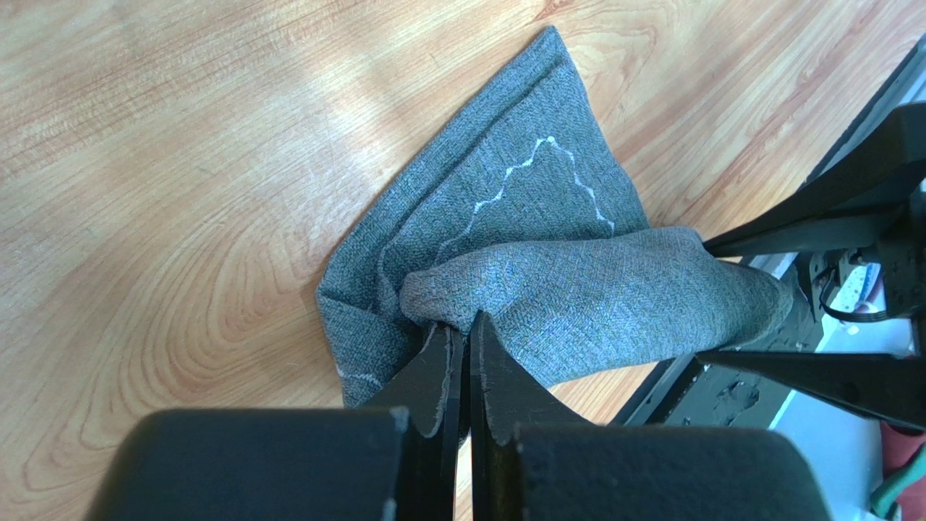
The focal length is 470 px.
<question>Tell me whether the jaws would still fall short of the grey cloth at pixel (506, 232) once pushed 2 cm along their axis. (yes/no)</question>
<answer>Yes</answer>
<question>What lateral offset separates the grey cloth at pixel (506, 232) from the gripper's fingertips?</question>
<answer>Should be 1.5 cm right.</answer>
